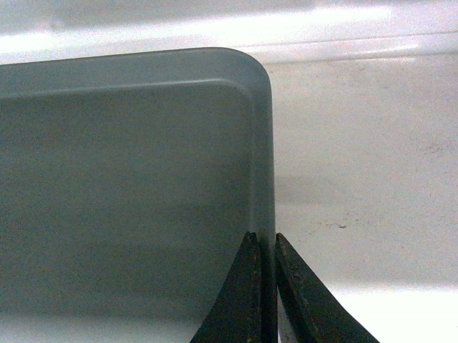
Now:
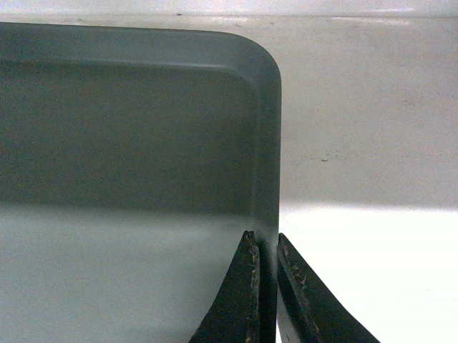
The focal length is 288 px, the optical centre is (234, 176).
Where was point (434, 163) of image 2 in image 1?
out of view
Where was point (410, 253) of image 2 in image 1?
out of view
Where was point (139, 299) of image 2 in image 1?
out of view
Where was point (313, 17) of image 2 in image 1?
[316, 62]
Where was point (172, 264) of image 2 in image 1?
out of view
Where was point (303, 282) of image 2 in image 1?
on the gripper
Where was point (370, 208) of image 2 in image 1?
[406, 286]
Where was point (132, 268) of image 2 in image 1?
out of view
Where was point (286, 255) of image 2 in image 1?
on the gripper
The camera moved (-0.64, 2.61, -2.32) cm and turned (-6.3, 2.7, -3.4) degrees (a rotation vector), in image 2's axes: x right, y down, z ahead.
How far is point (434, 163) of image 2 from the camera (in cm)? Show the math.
In image 1: out of view, so can't triangulate
Depth by eye ≈ 20.2 cm
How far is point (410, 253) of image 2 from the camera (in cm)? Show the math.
In image 1: out of view, so can't triangulate
Depth by eye ≈ 17.0 cm
